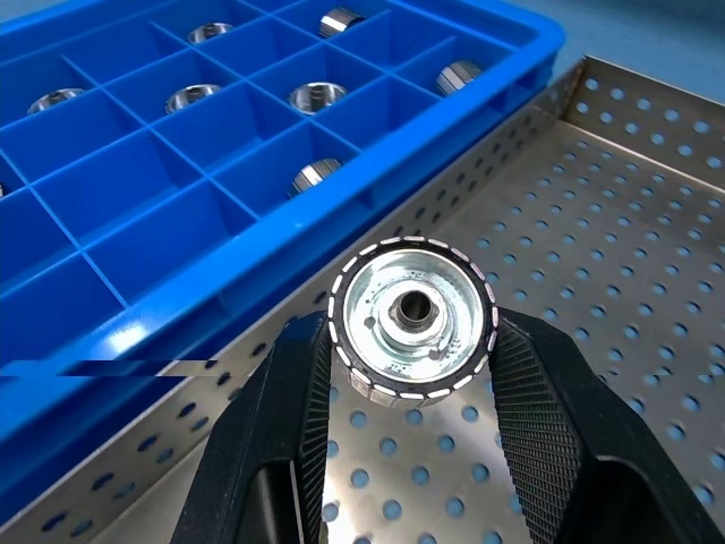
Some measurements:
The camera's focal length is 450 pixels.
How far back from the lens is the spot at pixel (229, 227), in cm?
21.6

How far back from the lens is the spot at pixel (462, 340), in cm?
9.3

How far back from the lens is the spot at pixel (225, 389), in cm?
16.4

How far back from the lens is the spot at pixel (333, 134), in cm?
21.6

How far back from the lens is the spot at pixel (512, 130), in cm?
23.7

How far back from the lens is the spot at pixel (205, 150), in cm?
25.2

